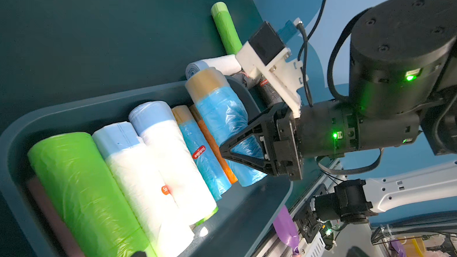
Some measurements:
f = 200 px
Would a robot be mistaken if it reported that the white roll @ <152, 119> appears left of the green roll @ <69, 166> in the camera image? yes
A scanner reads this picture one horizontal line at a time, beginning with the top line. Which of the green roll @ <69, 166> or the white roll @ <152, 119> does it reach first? the white roll
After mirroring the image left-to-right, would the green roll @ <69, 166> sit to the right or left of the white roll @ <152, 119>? right
